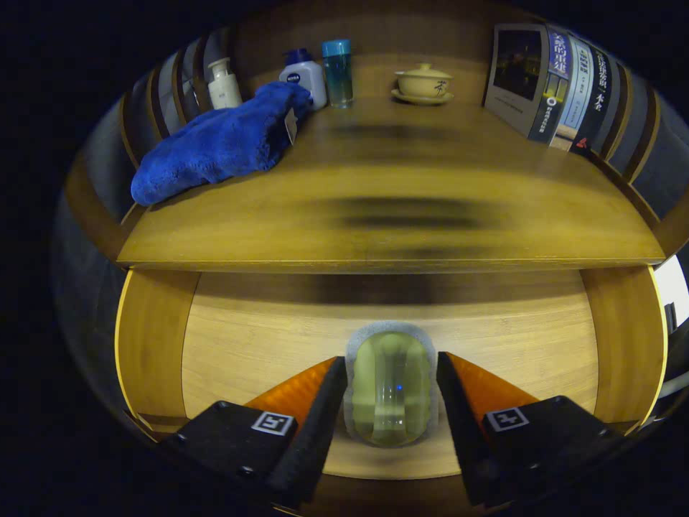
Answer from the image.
Question: If you measured from the camera, would the spot at pixel 250,300 or the spot at pixel 477,332 be closer?
Answer: the spot at pixel 477,332

Question: Work out how far the blue fluffy cloth at 220,143 is from the camera's viewpoint.
Answer: 5.5 inches

Question: Kindly provide the distance between the spot at pixel 530,347 and the blue fluffy cloth at 220,143.
Answer: 12.8 inches

Question: Say whether the spot at pixel 287,303 is located less than 6 inches from the camera that shot this.
Answer: no

Question: Now determine: the spot at pixel 233,258 or the saucer at 422,100, which is farther from the camera?
Answer: the saucer at 422,100

Question: How far away does the spot at pixel 530,347 sit from the point where this was shot?
Answer: 5.4 inches

Question: Check whether the distance from the camera to the spot at pixel 539,362 exceeds 3.2 inches.
Answer: yes

